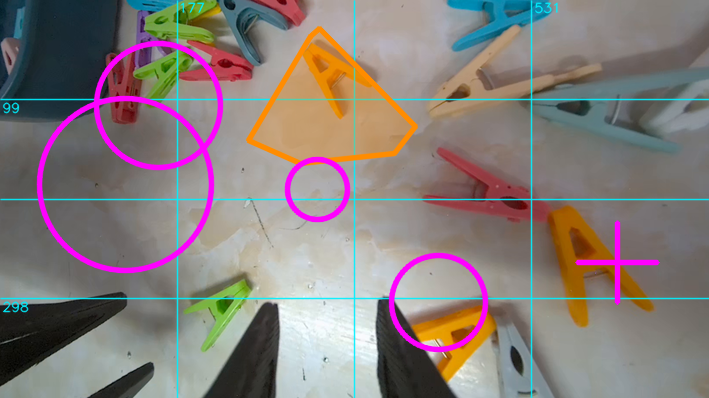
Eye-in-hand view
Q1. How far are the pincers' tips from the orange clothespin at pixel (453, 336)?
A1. That's about 98 mm.

